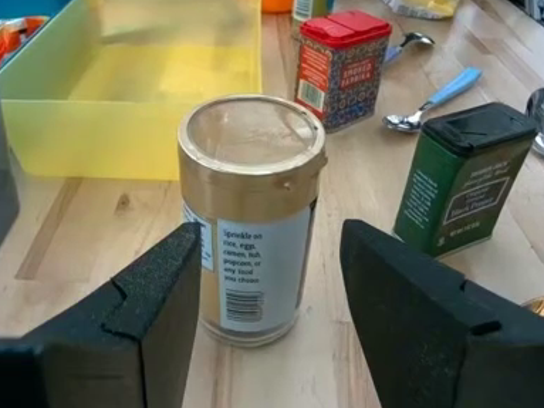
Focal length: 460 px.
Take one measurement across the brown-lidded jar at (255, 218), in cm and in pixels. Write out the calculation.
Real size ≈ 12.1 cm
Opposite edges: (250, 96), (261, 344)
Size in the image = √((261 − 250)² + (344 − 96)²) = 248 px
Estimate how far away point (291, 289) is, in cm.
21.1
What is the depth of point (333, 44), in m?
0.34
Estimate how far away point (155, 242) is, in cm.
28.6
